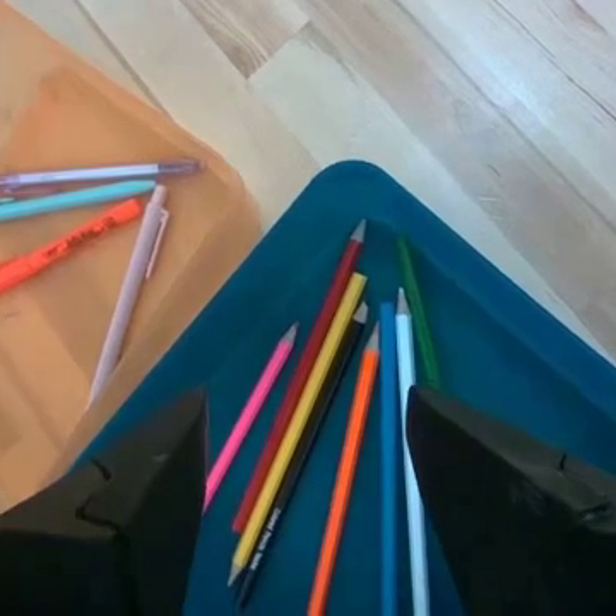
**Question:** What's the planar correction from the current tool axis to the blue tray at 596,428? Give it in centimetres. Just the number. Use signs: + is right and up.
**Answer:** (+14.2, -7.9)

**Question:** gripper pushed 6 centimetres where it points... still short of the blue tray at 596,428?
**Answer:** yes

